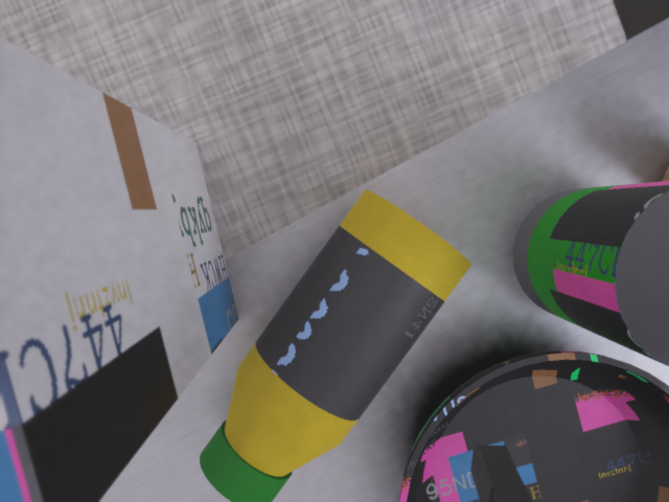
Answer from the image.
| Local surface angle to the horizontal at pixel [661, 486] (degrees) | 49 degrees |
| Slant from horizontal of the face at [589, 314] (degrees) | 90 degrees |
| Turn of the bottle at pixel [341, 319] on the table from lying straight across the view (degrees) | 54 degrees |
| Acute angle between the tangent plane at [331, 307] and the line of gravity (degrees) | 63 degrees |
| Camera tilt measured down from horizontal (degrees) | 86 degrees |
